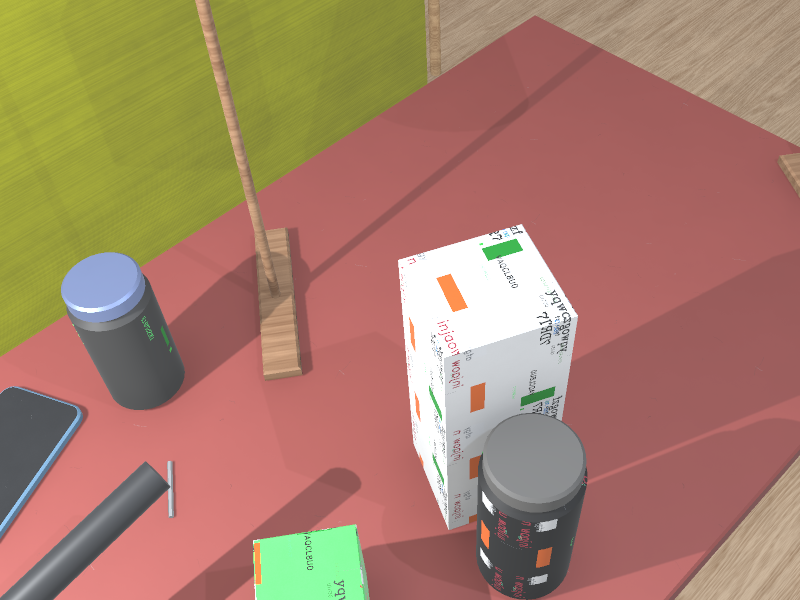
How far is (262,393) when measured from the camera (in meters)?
0.710

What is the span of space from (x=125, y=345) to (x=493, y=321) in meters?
0.292

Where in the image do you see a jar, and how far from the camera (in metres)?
(529, 504), 0.490 metres

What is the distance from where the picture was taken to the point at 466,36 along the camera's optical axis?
2.368m

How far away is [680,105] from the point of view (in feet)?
2.976

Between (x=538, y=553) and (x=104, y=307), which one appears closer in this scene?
(x=538, y=553)

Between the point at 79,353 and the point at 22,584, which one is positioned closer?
the point at 22,584

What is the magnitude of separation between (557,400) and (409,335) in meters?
0.098

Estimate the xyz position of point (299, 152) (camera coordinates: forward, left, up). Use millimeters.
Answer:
(1167, 131, 192)

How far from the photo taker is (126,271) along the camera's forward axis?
0.629m

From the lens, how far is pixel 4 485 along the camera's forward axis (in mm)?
660

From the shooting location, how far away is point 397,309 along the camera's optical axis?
0.757 meters

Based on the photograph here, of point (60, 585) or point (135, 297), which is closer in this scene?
point (60, 585)

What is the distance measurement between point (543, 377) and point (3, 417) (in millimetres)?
435

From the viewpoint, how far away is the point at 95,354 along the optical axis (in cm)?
64.8

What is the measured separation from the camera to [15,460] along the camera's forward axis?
0.673 meters

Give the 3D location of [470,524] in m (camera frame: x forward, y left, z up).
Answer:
(0.629, -0.050, -0.158)

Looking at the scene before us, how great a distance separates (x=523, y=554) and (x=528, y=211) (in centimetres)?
37.4
